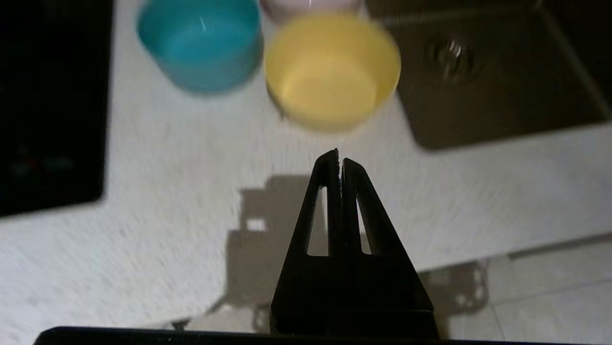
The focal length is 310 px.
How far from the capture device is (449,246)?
26.2 centimetres

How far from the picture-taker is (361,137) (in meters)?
0.291

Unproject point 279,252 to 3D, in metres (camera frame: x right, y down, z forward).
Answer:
(-0.023, 0.063, 0.260)

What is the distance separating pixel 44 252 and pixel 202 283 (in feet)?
0.438

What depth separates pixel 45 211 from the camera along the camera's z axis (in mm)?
262

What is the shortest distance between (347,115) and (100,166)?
23.0 centimetres

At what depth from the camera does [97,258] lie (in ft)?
0.825

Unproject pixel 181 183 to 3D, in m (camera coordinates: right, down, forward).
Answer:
(-0.110, 0.006, 0.273)

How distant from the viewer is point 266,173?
0.914ft

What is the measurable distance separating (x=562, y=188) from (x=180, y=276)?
0.344m

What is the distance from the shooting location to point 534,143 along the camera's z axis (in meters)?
0.297

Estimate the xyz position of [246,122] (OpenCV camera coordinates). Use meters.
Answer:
(-0.058, -0.052, 0.295)

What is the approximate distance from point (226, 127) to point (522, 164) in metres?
0.279

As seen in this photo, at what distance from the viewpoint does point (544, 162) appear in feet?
0.952

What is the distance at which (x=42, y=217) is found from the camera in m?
0.260

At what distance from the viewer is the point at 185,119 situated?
294 millimetres

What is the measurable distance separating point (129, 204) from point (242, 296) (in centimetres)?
12.6

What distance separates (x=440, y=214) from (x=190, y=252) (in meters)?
0.215
